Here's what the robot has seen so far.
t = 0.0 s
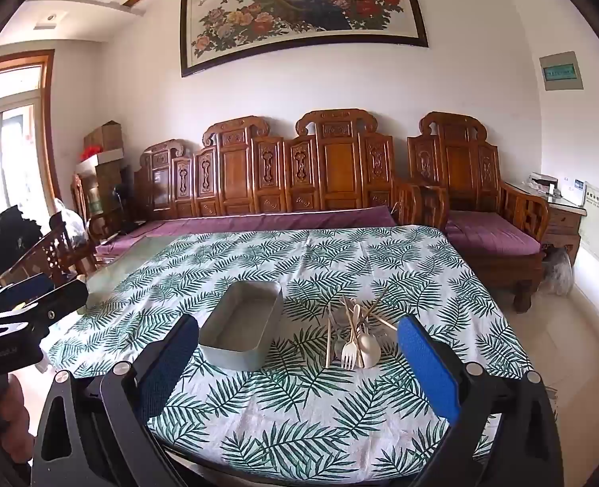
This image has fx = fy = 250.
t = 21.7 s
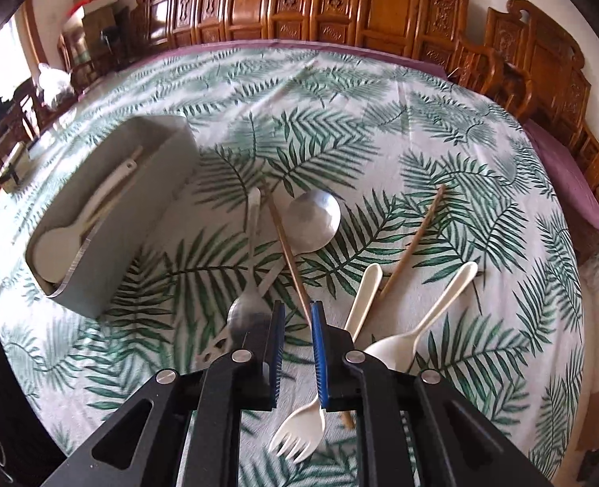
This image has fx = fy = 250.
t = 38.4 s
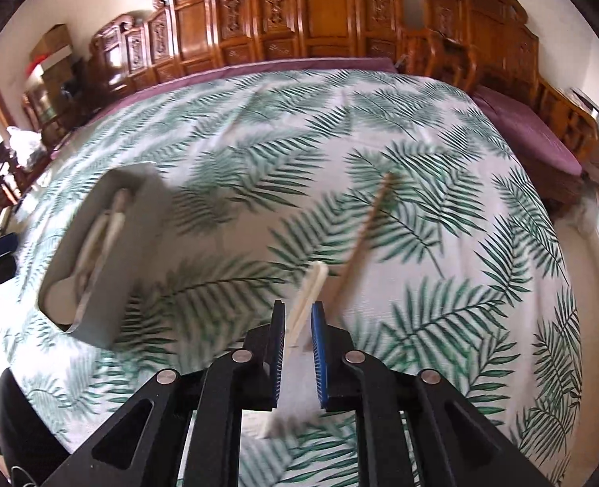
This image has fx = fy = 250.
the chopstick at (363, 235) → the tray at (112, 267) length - 23.7 cm
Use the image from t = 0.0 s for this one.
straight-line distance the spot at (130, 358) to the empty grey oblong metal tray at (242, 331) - 26.6 cm
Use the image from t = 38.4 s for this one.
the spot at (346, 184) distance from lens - 25.9 cm
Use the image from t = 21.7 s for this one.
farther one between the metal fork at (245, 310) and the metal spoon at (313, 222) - the metal spoon
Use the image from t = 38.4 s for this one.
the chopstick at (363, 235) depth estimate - 22.1 cm
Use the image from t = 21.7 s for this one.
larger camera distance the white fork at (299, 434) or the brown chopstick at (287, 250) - the brown chopstick
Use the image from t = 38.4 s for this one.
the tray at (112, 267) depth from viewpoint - 17.8 cm
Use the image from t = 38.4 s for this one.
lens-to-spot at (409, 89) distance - 41.5 cm
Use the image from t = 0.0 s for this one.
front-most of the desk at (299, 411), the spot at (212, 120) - the desk at (299, 411)
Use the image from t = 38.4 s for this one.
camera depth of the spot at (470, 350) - 15.1 cm
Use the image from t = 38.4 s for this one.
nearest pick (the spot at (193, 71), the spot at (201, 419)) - the spot at (201, 419)
